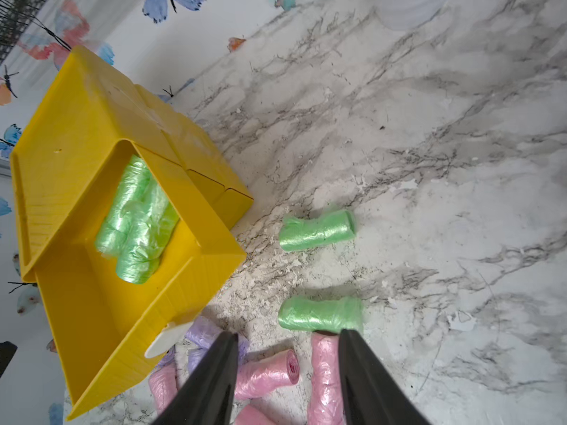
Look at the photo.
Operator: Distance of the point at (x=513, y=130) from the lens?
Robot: Somewhere near 27.0 centimetres.
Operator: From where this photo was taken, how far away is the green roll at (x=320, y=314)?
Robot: The camera is 29.3 centimetres from the green roll at (x=320, y=314).
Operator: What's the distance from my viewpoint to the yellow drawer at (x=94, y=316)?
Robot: I'd estimate 26.2 centimetres.
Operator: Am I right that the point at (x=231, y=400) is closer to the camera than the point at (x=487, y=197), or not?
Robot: yes
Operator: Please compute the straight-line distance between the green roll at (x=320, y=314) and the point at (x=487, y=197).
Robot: About 22.8 centimetres apart.
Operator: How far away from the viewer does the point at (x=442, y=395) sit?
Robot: Roughly 25.5 centimetres.
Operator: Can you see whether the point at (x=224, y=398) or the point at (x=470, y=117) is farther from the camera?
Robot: The point at (x=470, y=117) lies farther out.
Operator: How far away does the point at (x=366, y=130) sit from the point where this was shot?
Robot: I'd say 34.6 centimetres.
